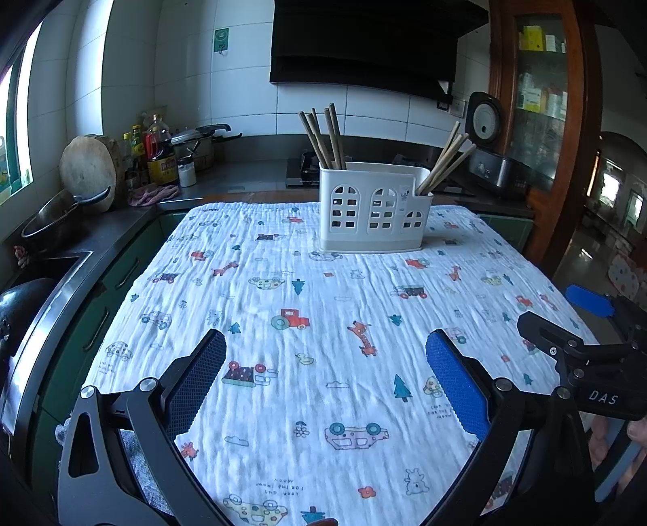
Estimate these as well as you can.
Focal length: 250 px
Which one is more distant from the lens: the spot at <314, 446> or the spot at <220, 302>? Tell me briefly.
It would be the spot at <220, 302>.

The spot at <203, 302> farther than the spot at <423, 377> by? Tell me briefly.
Close to 8 centimetres.

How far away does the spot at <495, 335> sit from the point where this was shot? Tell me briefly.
Maybe 27 centimetres.

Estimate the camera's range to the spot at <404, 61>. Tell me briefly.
About 84 centimetres from the camera.

